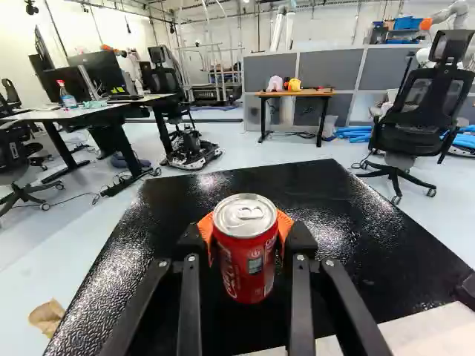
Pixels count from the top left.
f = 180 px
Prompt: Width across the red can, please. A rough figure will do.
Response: 5 centimetres

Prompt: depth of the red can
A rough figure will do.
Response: 15 centimetres

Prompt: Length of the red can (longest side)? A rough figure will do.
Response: 11 centimetres

